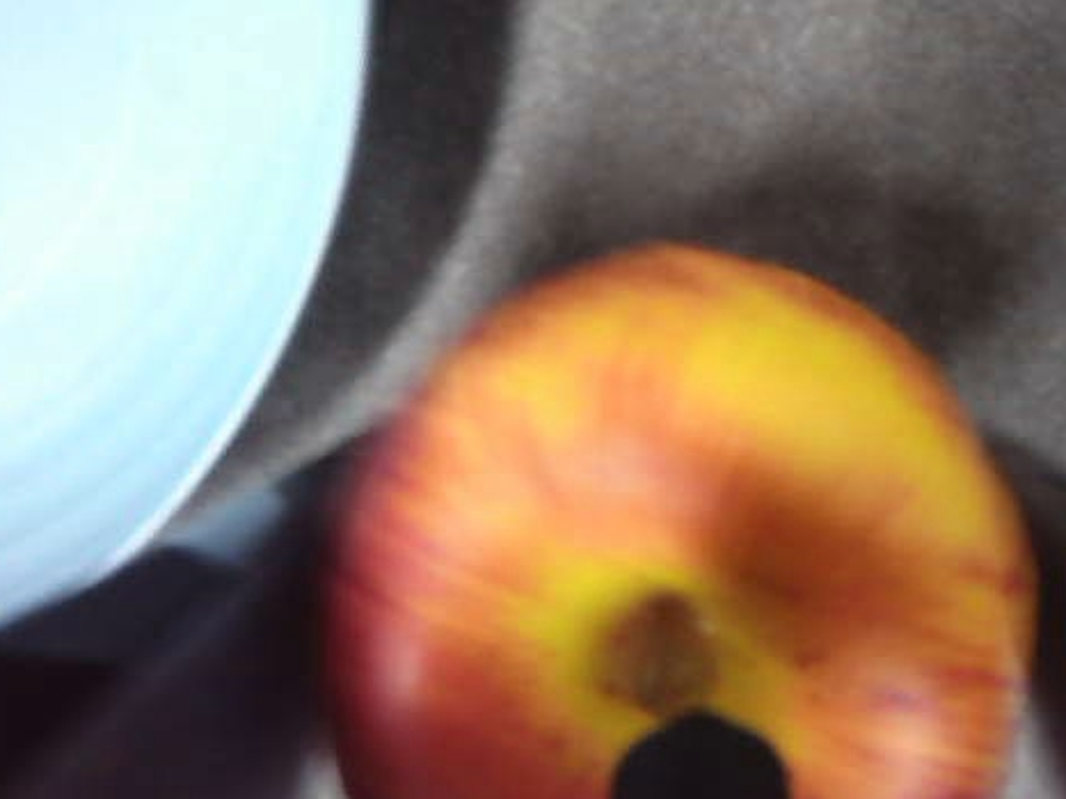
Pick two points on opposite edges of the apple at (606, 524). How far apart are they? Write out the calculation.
Actual size ≈ 6.2 cm
Edge pixels: (337, 524), (1021, 524)
Size in pixels = 1021 - 337 = 684 px
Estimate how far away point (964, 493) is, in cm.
8.7
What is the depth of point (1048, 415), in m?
0.147
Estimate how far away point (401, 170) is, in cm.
14.8
